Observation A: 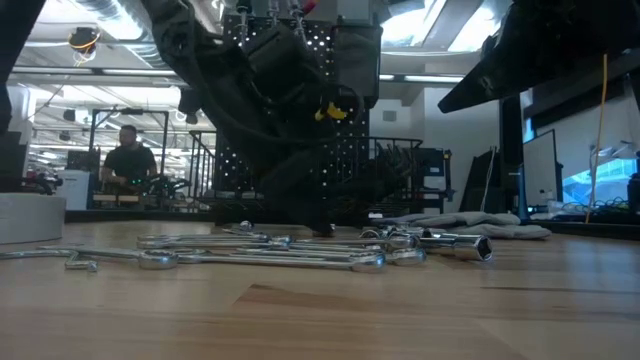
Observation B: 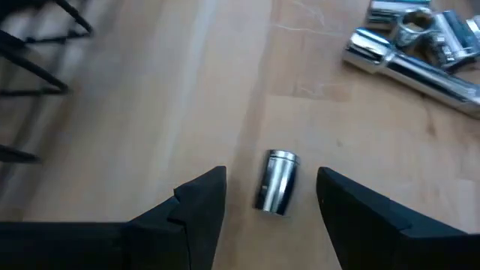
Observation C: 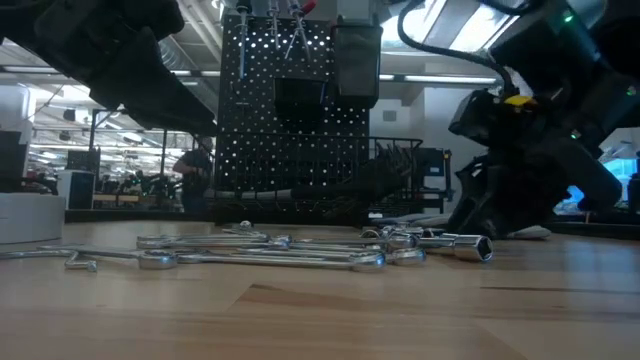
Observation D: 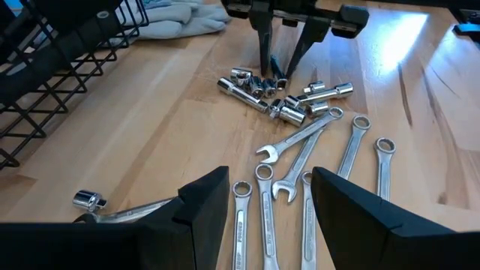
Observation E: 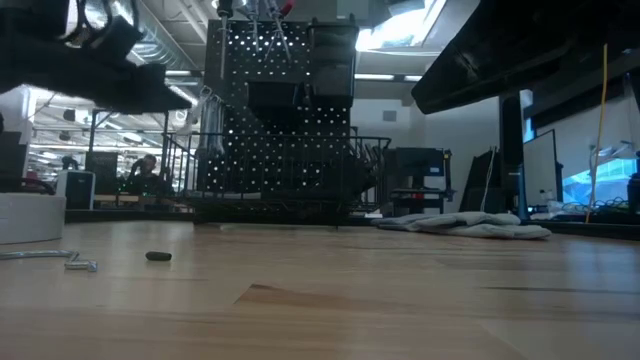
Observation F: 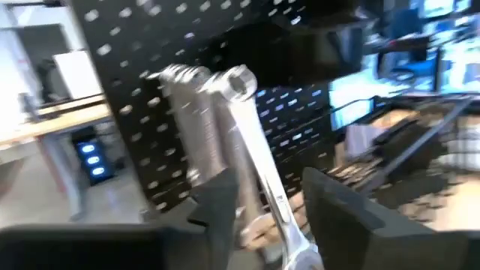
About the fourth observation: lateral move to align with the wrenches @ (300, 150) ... Right: 4.9 cm
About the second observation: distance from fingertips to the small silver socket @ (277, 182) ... 0.8 cm
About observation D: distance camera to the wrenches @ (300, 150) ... 24.9 cm
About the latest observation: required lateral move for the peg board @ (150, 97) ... Left
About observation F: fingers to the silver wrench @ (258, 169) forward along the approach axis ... 4.2 cm
